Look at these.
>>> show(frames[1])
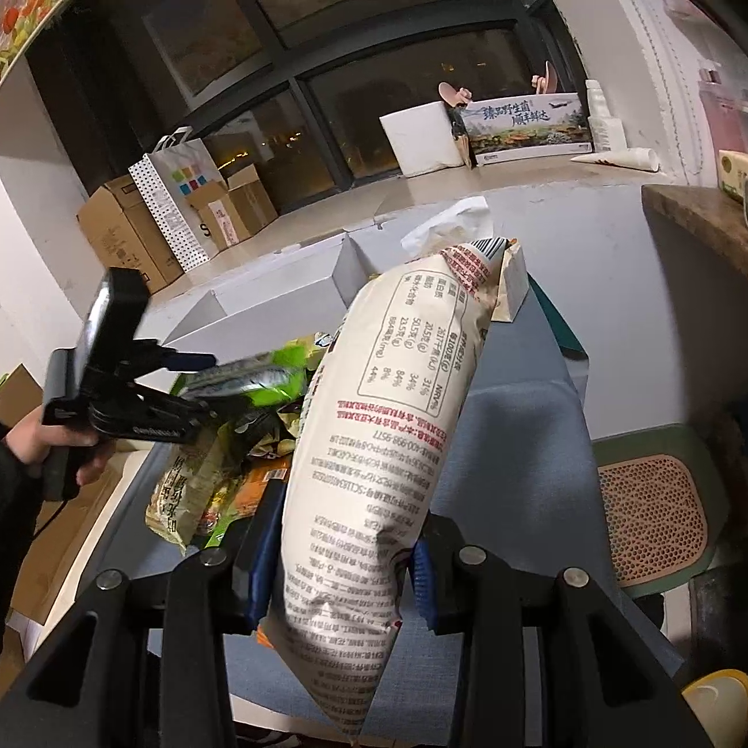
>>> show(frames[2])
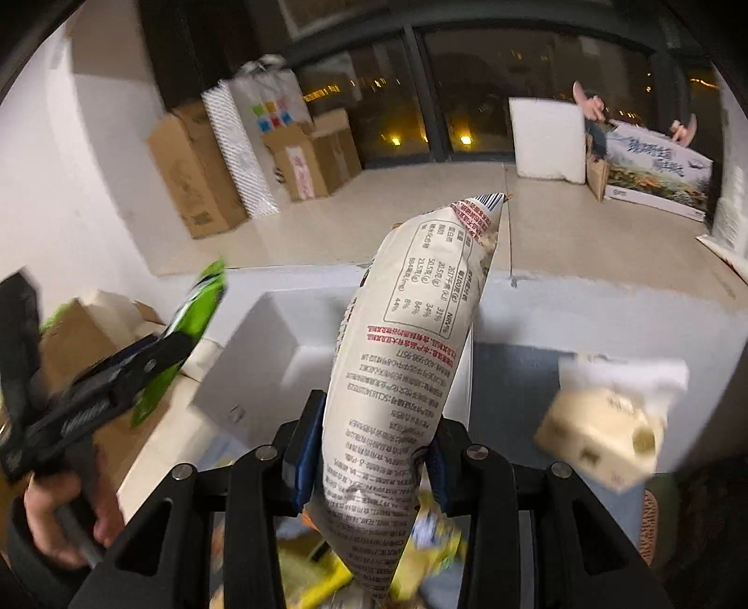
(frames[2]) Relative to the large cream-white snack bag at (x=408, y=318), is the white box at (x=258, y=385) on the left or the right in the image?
Left.
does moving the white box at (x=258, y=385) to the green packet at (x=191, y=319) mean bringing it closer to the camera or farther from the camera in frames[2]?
Closer.
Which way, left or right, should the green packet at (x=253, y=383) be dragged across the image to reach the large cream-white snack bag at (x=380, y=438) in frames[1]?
Right.
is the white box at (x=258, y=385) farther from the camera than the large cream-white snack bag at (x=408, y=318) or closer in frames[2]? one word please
Farther.
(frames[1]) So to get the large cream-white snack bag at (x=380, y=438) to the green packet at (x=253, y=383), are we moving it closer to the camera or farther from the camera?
Farther.
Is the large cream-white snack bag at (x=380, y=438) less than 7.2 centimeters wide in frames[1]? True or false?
True.
